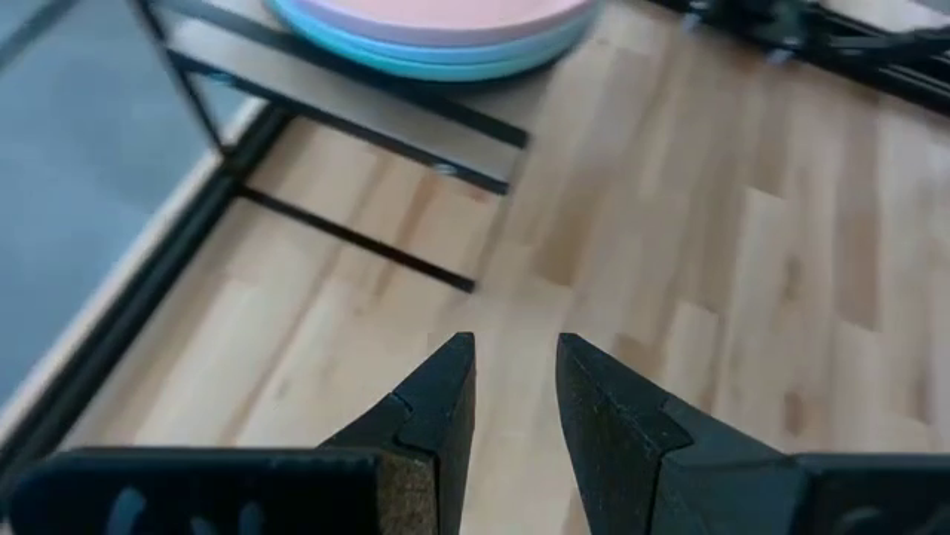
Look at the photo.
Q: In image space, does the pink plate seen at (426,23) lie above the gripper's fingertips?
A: Yes.
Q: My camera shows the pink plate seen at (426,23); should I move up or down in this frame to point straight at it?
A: Up.
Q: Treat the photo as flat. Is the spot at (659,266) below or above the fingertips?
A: Above.
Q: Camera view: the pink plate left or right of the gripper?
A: Left.
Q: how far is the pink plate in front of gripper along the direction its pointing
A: 12.2 centimetres.
